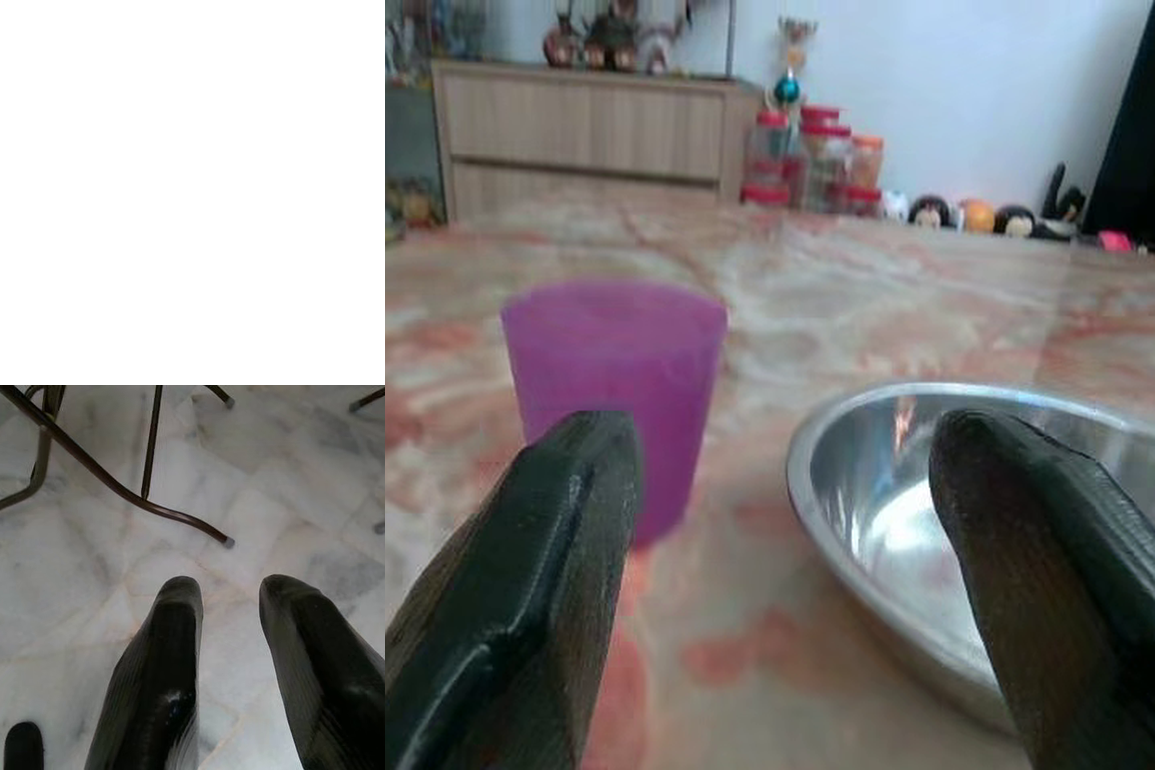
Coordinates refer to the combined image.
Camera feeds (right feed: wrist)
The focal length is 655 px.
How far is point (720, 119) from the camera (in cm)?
121.2
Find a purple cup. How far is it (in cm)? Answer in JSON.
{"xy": [611, 394], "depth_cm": 20.1}
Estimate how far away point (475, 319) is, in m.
0.444
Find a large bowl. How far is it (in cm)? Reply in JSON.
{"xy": [905, 538], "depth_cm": 25.3}
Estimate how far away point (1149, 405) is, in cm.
41.4
